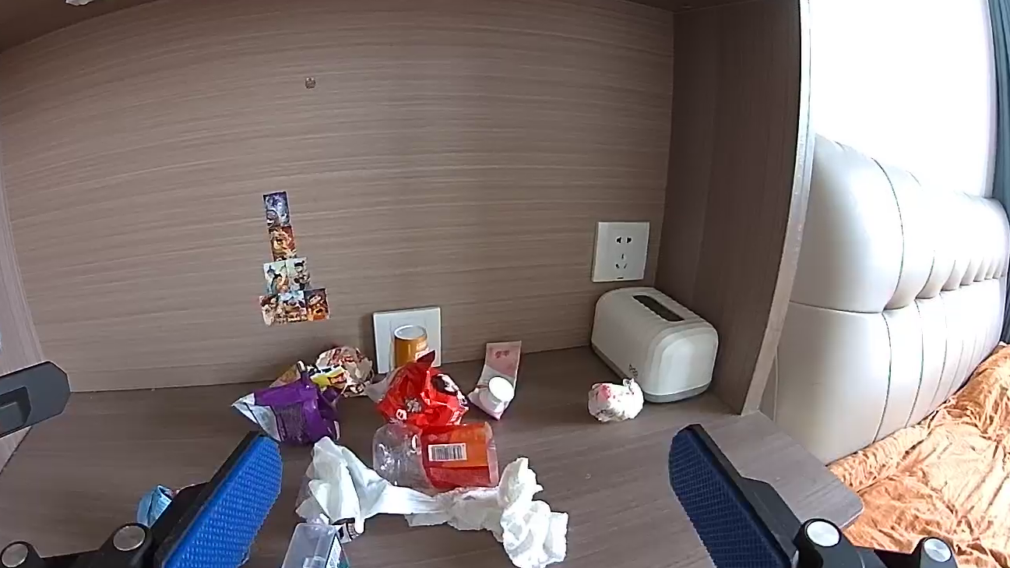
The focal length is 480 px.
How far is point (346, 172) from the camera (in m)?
0.514
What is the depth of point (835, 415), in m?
0.620
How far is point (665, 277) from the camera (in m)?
0.650
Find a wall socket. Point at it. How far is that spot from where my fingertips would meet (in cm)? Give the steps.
Where the fingertips would meet: at (476, 437), depth ≈ 12.9 cm
Wall socket: at (620, 258), depth ≈ 64.0 cm
Ahead = object depth - fingertip depth = 64.0 - 12.9 = 51.1 cm
Right of the fingertips ≈ 20.2 cm
Down from the fingertips ≈ -10.1 cm
Straight-line distance = sqrt(ahead^2 + right^2 + down^2) = sqrt(51.1^2 + 20.2^2 + (-10.1)^2) = 55.9 cm
